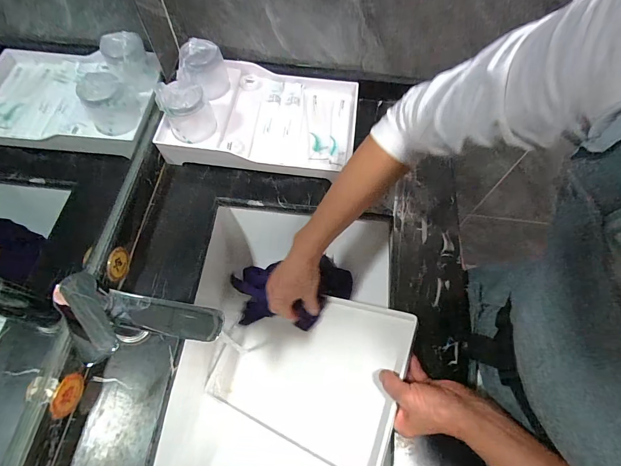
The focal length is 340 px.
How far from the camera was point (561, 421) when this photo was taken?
0.881 feet

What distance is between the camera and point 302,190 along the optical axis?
58.5 centimetres

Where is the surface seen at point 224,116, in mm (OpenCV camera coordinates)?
(-155, -210, 608)

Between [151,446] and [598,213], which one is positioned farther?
[151,446]

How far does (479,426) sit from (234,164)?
19.46 inches

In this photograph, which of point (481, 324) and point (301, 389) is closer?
point (481, 324)

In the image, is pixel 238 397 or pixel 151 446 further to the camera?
pixel 238 397

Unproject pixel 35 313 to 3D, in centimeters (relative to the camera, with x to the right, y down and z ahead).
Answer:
(-34.8, 10.2, 42.5)

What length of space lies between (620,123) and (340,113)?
0.526m

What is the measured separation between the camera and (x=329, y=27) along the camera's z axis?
581 millimetres

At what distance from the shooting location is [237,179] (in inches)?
23.20

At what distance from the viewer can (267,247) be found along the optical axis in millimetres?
636

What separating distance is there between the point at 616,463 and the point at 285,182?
50.3 centimetres

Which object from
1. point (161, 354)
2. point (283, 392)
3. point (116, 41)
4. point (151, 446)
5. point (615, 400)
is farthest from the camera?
point (116, 41)

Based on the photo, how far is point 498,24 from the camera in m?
0.534

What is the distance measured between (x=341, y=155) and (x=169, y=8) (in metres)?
0.393

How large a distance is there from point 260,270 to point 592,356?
0.494 meters

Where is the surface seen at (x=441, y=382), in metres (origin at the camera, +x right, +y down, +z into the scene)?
(0.158, 0.180, 0.404)

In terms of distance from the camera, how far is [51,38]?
0.650 meters

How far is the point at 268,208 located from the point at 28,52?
582mm

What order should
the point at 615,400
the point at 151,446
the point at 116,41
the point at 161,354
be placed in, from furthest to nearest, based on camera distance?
the point at 116,41 > the point at 161,354 > the point at 151,446 > the point at 615,400

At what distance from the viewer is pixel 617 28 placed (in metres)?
0.180

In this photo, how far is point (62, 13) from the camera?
1.989ft
